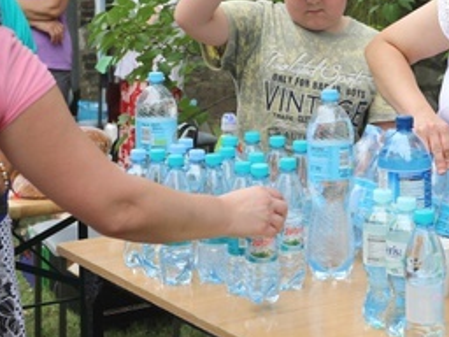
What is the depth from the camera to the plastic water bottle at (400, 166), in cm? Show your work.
Opposite edges: (404, 115), (404, 196)
Actual size across the view ~ 18.6 cm
Apparent size = 196 - 115 = 81 px
Focal length ~ 1090 px
Depth = focal length * actual size / apparent size = 1090 * 18.6 / 81 = 250.3 cm
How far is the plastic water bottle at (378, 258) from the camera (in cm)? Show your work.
Opposite edges: (377, 187), (373, 328)
Actual size across the view ~ 29.3 cm
Apparent size = sqrt((377 - 373)**2 + (328 - 187)**2) = 141 px
Depth = focal length * actual size / apparent size = 1090 * 29.3 / 141 = 226.5 cm
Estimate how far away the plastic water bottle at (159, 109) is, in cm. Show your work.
Opposite edges: (156, 70), (156, 147)
Actual size across the view ~ 25.8 cm
Apparent size = 147 - 70 = 77 px
Depth = focal length * actual size / apparent size = 1090 * 25.8 / 77 = 365.2 cm
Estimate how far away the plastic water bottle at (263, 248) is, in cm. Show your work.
Opposite edges: (263, 162), (262, 304)
Actual size across the view ~ 31.4 cm
Apparent size = sqrt((263 - 262)**2 + (304 - 162)**2) = 142 px
Depth = focal length * actual size / apparent size = 1090 * 31.4 / 142 = 241.0 cm
